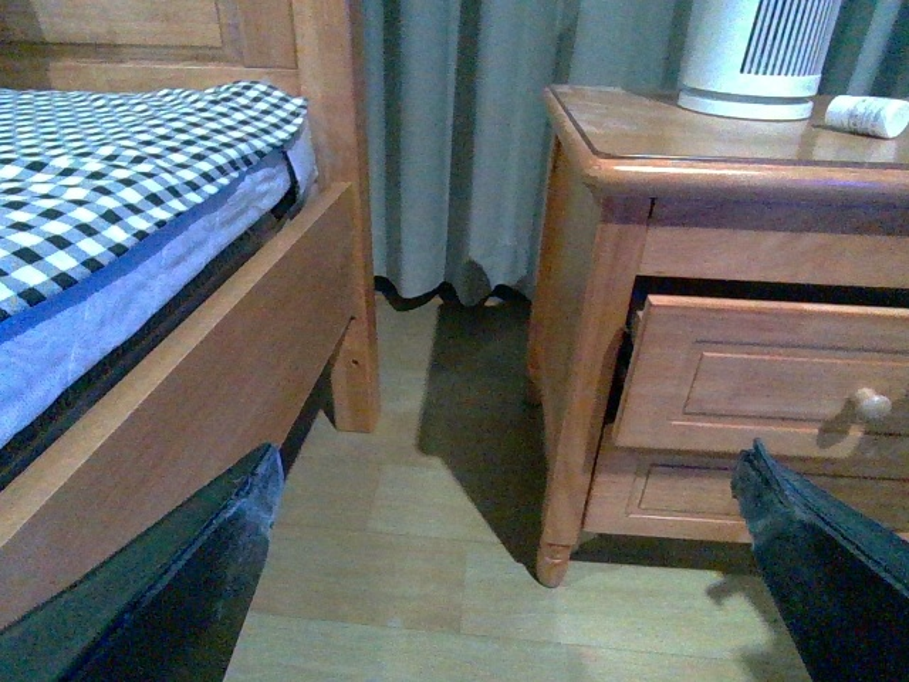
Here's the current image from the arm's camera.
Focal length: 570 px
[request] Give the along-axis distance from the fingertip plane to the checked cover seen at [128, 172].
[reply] 10.2 inches.
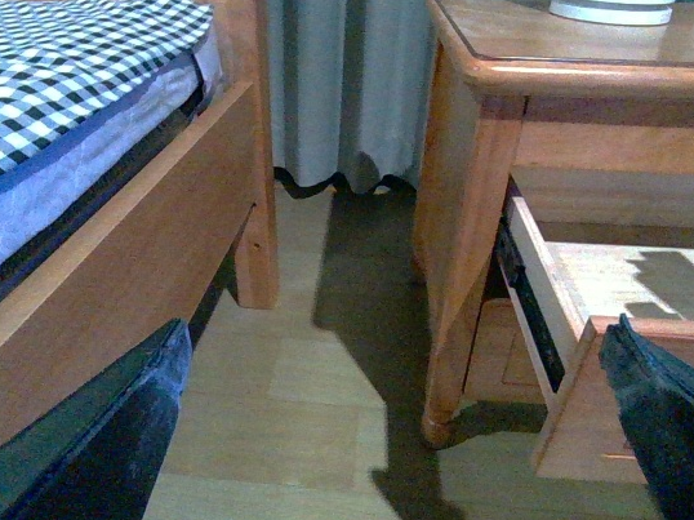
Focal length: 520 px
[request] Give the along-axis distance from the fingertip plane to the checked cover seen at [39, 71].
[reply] 10.2 inches.
